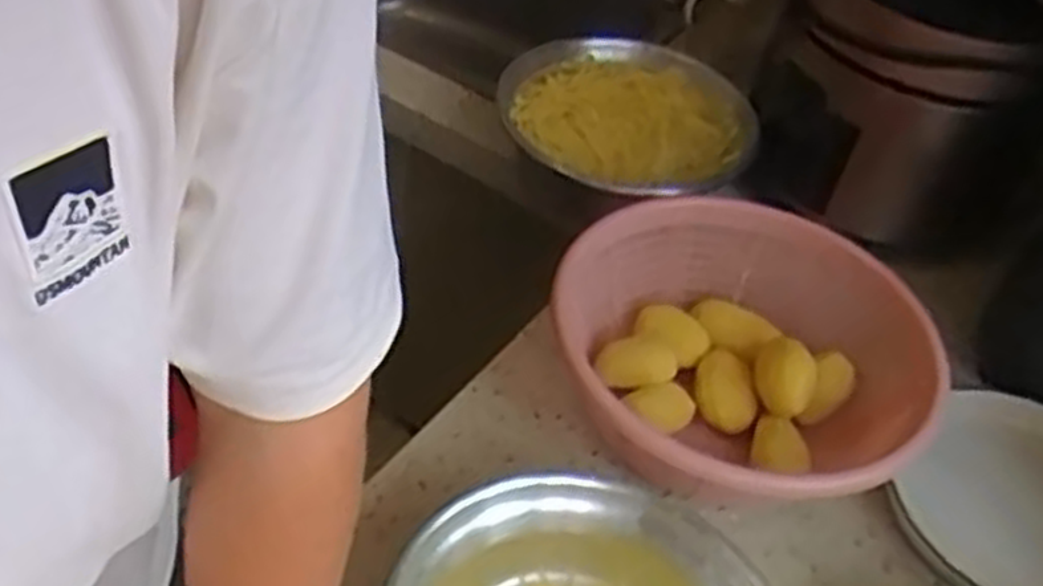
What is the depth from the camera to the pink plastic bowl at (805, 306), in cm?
79.7
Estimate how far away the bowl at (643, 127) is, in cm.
99.0
